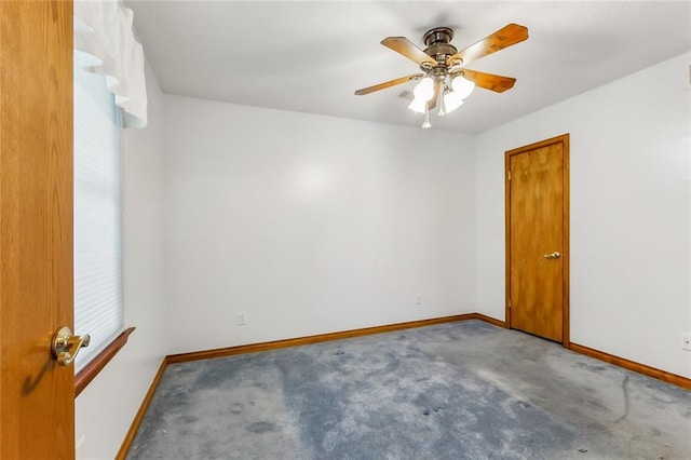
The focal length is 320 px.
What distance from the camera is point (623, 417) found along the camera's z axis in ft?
6.49

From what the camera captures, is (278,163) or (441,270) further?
(441,270)

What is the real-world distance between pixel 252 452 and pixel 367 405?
0.78 m

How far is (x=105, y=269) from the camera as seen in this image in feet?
4.86

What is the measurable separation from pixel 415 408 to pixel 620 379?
1.70 meters

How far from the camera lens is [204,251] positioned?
119 inches

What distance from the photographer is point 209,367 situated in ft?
9.05

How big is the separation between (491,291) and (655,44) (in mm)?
2741

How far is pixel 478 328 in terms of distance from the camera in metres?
3.78

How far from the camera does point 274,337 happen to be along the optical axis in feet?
10.6

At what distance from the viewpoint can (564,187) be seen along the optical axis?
10.5ft

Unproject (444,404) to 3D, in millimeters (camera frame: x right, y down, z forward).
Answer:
(658, 1161, 2137)

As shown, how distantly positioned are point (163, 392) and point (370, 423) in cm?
151

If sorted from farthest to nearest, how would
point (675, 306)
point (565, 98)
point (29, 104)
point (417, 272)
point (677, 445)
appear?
point (417, 272)
point (565, 98)
point (675, 306)
point (677, 445)
point (29, 104)

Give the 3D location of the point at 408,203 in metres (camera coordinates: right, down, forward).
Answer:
(0.76, -0.32, 3.87)

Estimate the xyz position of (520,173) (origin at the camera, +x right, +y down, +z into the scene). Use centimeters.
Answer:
(199, -64, 364)

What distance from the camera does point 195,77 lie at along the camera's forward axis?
2.58 meters

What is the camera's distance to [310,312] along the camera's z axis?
3.38 m

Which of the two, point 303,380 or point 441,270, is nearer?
point 303,380

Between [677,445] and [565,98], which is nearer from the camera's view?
[677,445]

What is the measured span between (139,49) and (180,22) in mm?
447

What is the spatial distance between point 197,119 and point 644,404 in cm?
409

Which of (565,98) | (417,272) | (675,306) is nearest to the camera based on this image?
(675,306)
